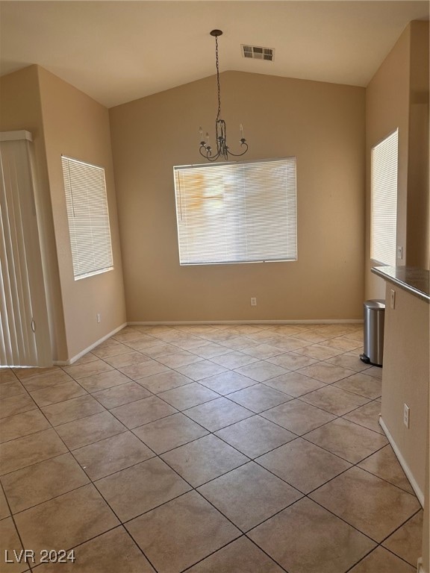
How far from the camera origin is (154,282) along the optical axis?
5.86m

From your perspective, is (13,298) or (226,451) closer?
(226,451)

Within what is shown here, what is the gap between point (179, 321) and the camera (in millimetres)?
5922

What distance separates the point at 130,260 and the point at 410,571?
16.3 feet

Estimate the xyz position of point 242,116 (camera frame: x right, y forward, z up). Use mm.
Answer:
(373, 5281, 2261)

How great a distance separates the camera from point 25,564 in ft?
5.84

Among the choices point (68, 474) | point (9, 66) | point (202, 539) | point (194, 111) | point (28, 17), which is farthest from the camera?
point (194, 111)

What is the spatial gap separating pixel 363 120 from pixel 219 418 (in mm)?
4187

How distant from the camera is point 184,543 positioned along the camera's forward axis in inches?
72.6

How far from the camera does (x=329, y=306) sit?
5.52 meters

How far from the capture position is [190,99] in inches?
210

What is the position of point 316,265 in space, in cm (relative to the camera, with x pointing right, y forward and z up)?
(139, 545, 28)

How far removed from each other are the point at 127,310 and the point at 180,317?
837 mm

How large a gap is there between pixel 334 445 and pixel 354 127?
4.12 meters

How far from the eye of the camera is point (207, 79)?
5254mm

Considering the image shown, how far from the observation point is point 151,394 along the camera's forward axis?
3496mm

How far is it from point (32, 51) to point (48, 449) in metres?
3.43

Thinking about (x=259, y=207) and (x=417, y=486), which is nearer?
(x=417, y=486)

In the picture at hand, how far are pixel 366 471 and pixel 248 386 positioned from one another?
1.41 metres

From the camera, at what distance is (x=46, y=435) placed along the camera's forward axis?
2881 mm

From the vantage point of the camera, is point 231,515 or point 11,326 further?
point 11,326

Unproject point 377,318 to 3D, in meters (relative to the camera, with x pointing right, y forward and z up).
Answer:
(1.59, 3.88, -0.31)

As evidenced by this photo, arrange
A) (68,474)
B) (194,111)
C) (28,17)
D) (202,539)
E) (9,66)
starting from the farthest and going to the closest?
1. (194,111)
2. (9,66)
3. (28,17)
4. (68,474)
5. (202,539)
